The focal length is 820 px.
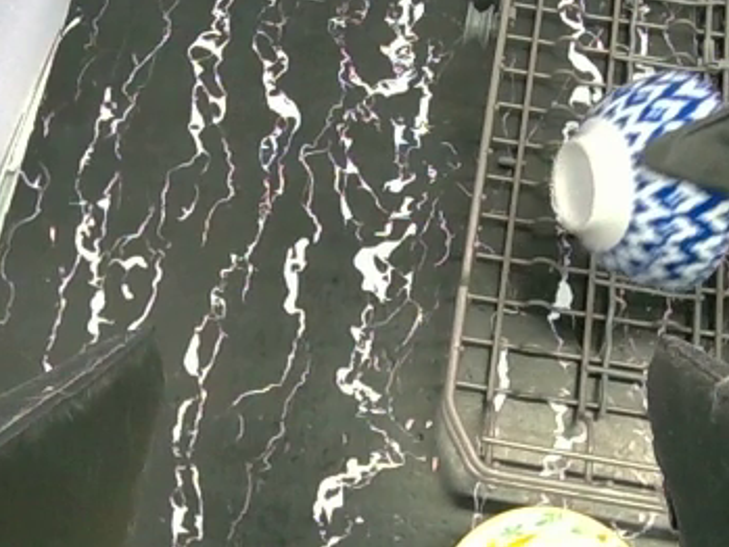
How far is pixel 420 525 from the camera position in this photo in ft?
1.63

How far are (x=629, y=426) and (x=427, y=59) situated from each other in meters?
0.29

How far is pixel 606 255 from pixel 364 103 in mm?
245

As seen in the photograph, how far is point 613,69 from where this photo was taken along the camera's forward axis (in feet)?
1.92

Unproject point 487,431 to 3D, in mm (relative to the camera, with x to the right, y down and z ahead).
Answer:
(77, 98, 511)

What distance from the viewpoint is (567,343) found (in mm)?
525

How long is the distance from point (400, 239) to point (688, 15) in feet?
0.93

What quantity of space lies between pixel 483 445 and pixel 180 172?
27.8cm

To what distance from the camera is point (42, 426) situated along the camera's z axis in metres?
0.10

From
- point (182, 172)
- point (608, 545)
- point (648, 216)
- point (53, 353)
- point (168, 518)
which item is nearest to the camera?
point (648, 216)

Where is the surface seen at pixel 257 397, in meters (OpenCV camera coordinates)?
(-0.066, 0.078, 0.526)

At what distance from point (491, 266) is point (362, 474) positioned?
0.16 meters

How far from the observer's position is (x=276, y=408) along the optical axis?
1.718ft

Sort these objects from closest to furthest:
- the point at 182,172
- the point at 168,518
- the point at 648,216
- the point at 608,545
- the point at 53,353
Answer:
1. the point at 648,216
2. the point at 608,545
3. the point at 168,518
4. the point at 53,353
5. the point at 182,172

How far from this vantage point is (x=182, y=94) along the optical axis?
0.60 m

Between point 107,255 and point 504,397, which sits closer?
point 504,397

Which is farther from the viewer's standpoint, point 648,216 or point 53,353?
point 53,353

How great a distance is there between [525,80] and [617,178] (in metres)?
0.22

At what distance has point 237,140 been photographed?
1.917 ft

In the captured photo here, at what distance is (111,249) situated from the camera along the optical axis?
564mm

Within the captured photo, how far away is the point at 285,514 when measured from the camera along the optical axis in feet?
1.65

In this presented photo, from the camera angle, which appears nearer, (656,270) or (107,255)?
(656,270)

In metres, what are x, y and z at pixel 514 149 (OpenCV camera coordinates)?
(0.106, -0.088, 0.570)
